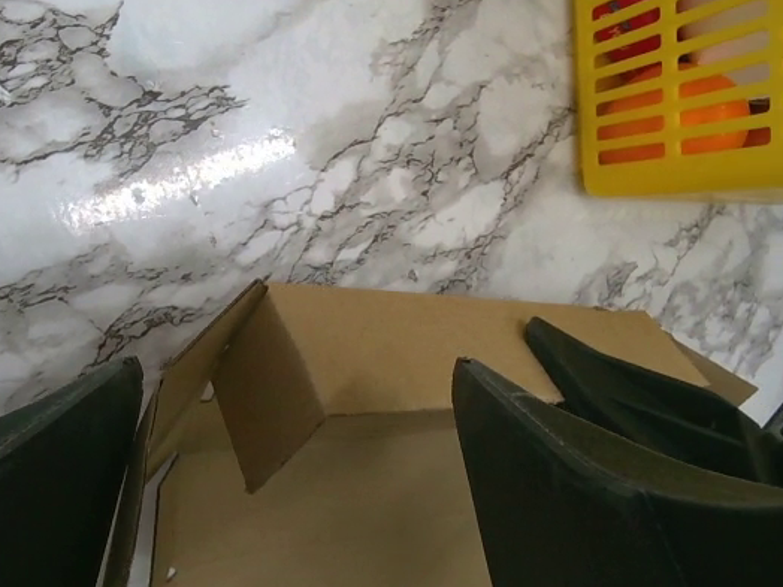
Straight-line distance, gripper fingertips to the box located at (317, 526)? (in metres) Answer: ~0.14 m
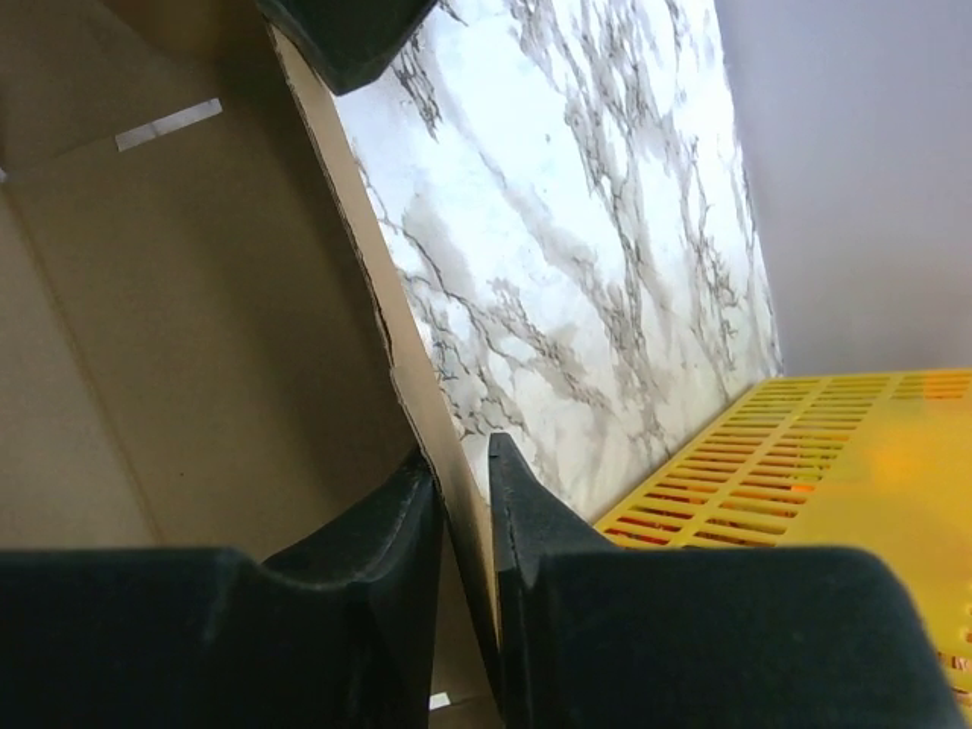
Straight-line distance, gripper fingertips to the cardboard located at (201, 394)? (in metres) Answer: ~0.10 m
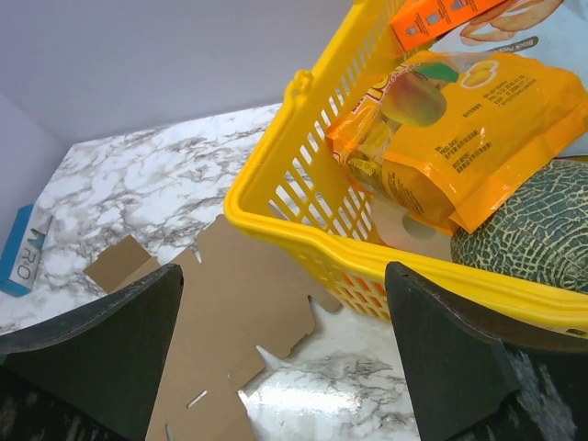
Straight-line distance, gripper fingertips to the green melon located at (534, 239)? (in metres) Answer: ~0.16 m
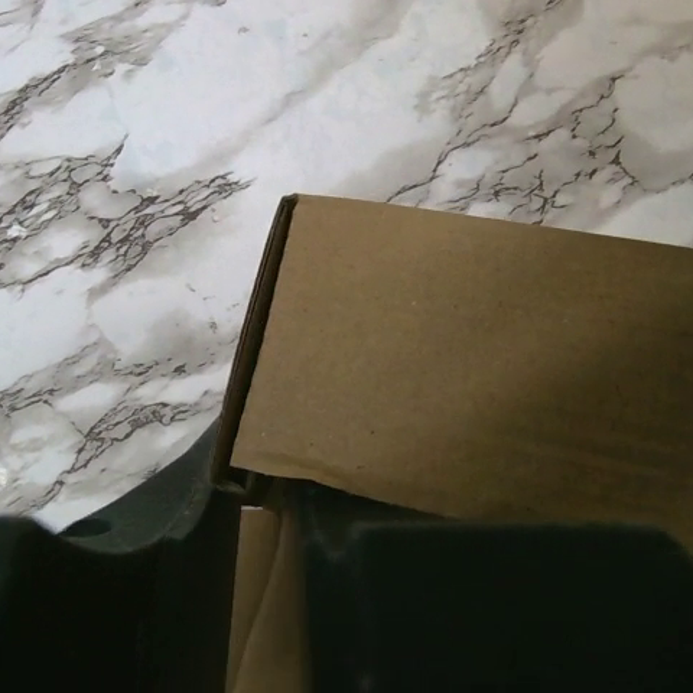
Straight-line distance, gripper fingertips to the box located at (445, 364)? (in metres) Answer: ~0.07 m
